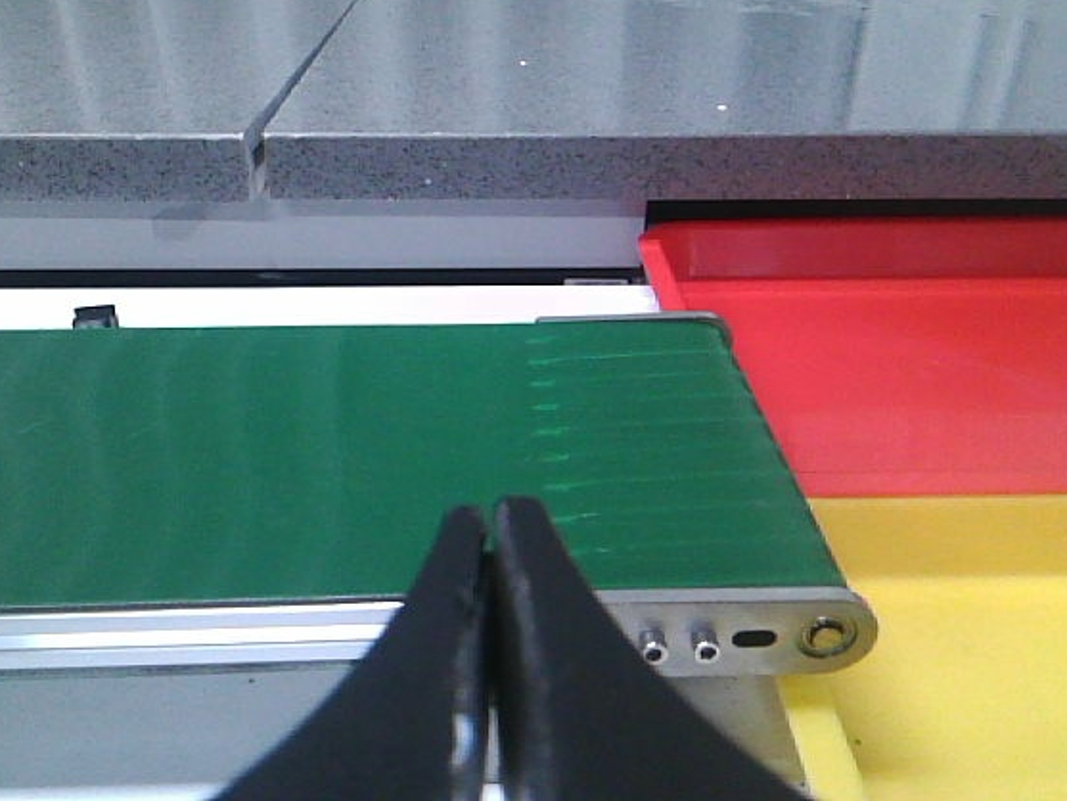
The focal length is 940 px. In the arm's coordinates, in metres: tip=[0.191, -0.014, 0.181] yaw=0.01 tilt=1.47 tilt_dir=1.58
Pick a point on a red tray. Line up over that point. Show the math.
Red tray: at (916, 361)
Spot straight below the gripper: below the picture
Offset right in the picture ~ 0.211 m
Offset up in the picture ~ 0.335 m
Picture right, in the arm's axes = (cos(yaw), sin(yaw)) = (cos(0.01), sin(0.01)) = (1.000, 0.010)
Picture up, in the arm's axes = (-sin(yaw), cos(yaw)) = (-0.010, 1.000)
Move = offset right * picture right + offset up * picture up = 0.211 * (1.000, 0.010) + 0.335 * (-0.010, 1.000) = (0.208, 0.337) m
Target = tip + move = (0.191, -0.014) + (0.208, 0.337) = (0.399, 0.323) m
Length of the move = sqrt(0.208**2 + 0.337**2) = 0.396 m
Lined up already (within 0.02 m)? 0.396 >= 0.02, so no
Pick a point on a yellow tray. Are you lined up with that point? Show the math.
Yellow tray: at (976, 646)
Spot straight below the gripper: below the picture
Offset right in the picture ~ 0.160 m
Offset up in the picture ~ 0.150 m
Picture right, in the arm's axes = (cos(yaw), sin(yaw)) = (cos(0.01), sin(0.01)) = (1.000, 0.010)
Picture up, in the arm's axes = (-sin(yaw), cos(yaw)) = (-0.010, 1.000)
Move = offset right * picture right + offset up * picture up = 0.160 * (1.000, 0.010) + 0.150 * (-0.010, 1.000) = (0.159, 0.152) m
Target = tip + move = (0.191, -0.014) + (0.159, 0.152) = (0.350, 0.138) m
Length of the move = sqrt(0.159**2 + 0.152**2) = 0.220 m
Lined up (within 0.02 m)? 0.220 >= 0.02, so no
